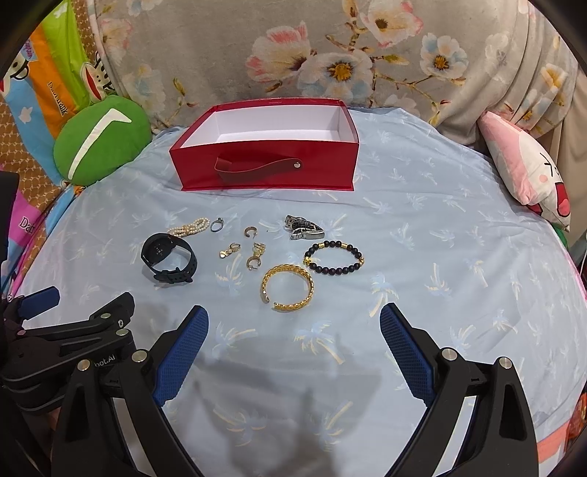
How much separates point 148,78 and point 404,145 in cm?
78.6

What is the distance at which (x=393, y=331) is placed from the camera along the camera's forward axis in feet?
0.32

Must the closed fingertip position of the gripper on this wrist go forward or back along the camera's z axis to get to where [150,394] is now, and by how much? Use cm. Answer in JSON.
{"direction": "back", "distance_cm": 8.1}

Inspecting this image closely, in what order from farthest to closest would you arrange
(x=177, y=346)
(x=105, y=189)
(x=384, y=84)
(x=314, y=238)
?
(x=384, y=84), (x=105, y=189), (x=314, y=238), (x=177, y=346)

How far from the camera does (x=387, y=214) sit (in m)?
0.34

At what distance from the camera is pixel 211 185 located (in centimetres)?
39.4

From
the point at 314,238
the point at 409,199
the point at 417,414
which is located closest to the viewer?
the point at 417,414

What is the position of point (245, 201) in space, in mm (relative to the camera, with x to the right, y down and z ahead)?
(-79, -71, 351)

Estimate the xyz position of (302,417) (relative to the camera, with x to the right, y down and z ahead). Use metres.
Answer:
(0.006, 0.156, 0.165)

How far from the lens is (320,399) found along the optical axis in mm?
176

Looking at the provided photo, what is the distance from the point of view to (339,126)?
1.649 ft

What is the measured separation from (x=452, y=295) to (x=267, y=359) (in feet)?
0.79

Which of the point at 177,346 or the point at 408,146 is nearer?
the point at 177,346

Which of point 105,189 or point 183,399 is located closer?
point 183,399

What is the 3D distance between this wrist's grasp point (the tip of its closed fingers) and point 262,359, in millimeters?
112

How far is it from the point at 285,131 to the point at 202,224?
352 millimetres

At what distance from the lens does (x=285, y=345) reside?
21.5cm

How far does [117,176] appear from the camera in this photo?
0.48m

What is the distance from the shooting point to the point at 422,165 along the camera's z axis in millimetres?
464

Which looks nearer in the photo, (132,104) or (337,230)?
(337,230)

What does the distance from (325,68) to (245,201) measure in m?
0.47

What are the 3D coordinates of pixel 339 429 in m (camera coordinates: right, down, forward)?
(0.040, 0.166, 0.155)

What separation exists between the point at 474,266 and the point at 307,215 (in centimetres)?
27.5

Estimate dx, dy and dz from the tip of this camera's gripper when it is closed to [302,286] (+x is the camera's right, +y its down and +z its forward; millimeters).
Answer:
(7, 10, 131)

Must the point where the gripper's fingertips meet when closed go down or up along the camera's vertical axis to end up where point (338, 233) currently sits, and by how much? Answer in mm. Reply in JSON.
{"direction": "up", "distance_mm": 55}

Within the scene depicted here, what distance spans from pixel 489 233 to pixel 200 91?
82.0 centimetres

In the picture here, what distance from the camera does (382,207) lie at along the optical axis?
1.162 ft
